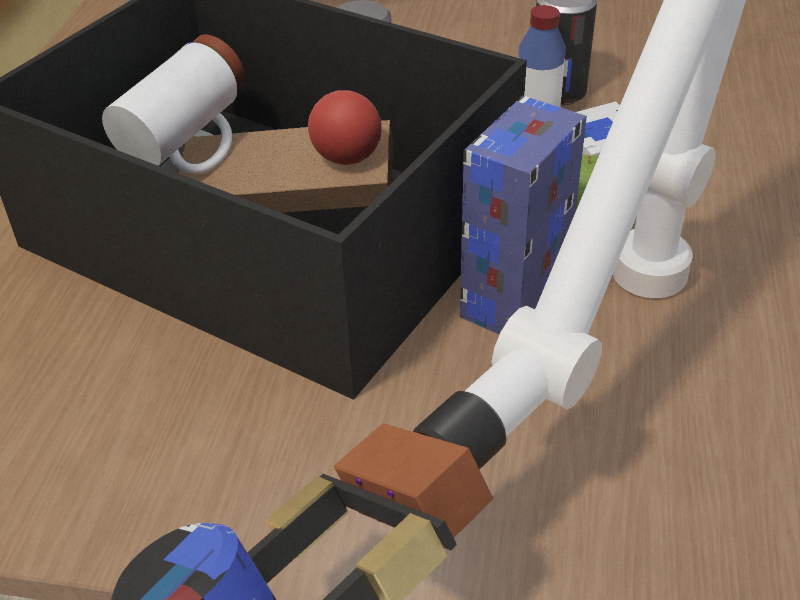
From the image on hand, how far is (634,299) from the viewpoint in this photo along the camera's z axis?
0.939 m

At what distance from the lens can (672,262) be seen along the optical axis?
92.2cm

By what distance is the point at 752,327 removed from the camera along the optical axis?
0.909 metres

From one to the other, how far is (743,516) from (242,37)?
2.289ft

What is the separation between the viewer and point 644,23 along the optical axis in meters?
1.322

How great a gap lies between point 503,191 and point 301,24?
354 mm

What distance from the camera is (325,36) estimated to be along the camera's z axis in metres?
1.030

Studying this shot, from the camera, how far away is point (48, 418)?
33.42 inches

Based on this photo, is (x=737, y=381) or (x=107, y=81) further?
(x=107, y=81)

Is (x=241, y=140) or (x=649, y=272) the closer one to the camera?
(x=649, y=272)

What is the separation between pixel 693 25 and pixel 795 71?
59.2cm

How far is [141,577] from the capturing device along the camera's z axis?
553 mm

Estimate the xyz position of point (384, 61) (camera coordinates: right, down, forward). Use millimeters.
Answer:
(-15, -235, 1008)

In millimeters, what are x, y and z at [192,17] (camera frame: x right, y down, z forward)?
(-225, -306, 1109)

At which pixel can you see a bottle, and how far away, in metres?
[543,56], 1.077 metres

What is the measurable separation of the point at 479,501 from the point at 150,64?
663 millimetres

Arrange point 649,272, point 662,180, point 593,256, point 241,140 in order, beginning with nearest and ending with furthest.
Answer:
point 593,256 < point 662,180 < point 649,272 < point 241,140

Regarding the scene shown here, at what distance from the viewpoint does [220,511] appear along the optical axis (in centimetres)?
77.6
